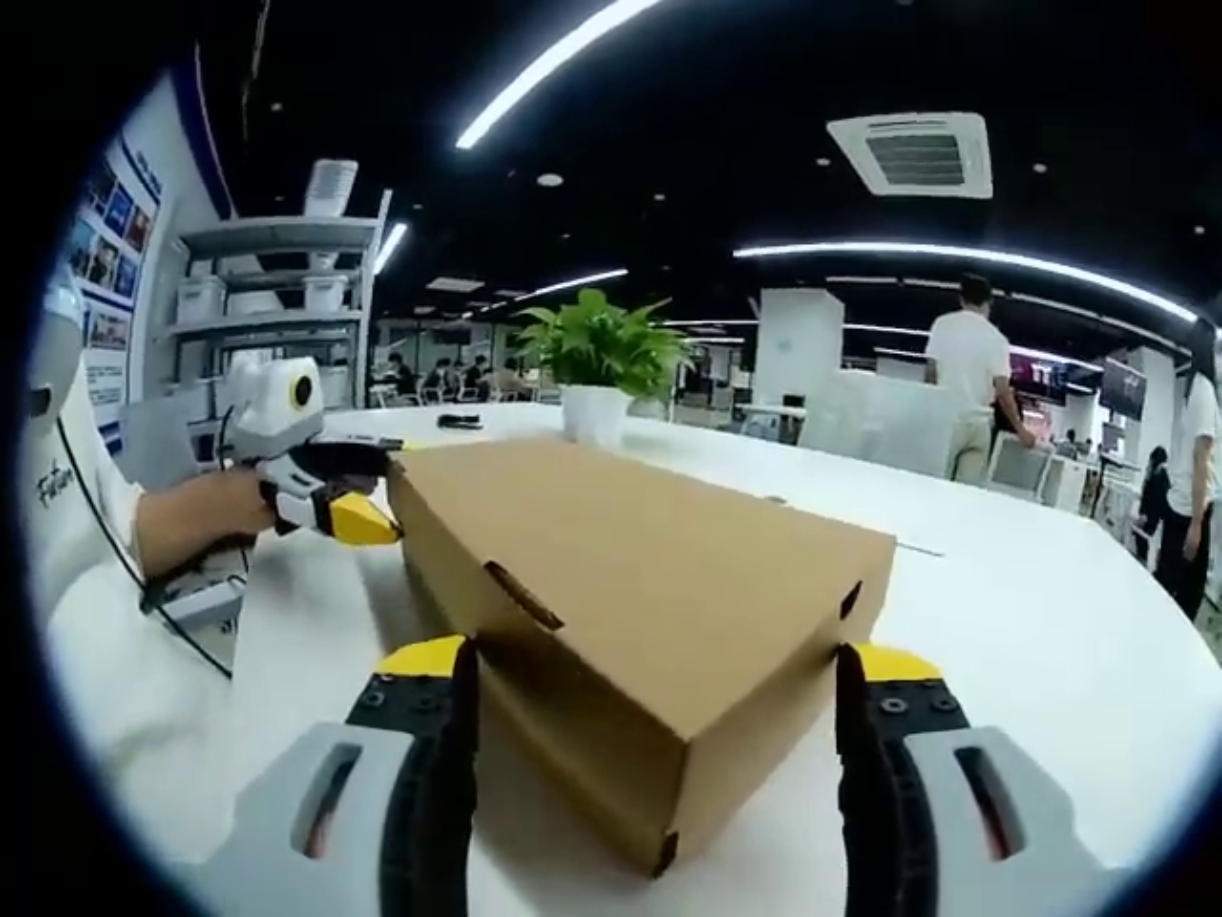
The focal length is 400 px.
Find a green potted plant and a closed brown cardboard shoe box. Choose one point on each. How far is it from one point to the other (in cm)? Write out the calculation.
Green potted plant: pixel (600, 360), depth ≈ 77.6 cm
Closed brown cardboard shoe box: pixel (640, 621), depth ≈ 9.3 cm
Offset in the image plane ≈ 26.1 cm
Depth offset = 77.6 - 9.3 = 68.3 cm
Distance = √(offset in the image plane² + depth offset²) = √(26.1² + 68.3²) = 73.1 cm
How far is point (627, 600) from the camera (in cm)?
10.2
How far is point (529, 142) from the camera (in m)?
2.179
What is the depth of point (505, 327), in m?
5.399
